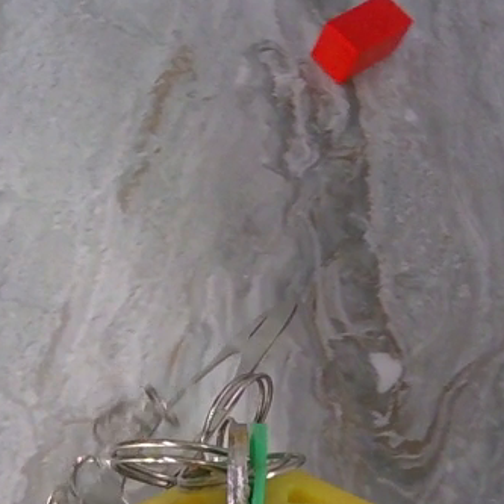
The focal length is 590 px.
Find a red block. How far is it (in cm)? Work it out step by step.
Position in the image: (364, 35)
Edges: (317, 62), (402, 12)
Span in pixels = √((402 − 317)² + (62 − 12)²) = 99 px
Actual span ≈ 6.5 cm
Depth = focal length × actual span / span in pixels = 590 × 6.5 / 99 = 38.7 cm
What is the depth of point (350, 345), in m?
0.315
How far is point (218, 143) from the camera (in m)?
0.346
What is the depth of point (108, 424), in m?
0.269
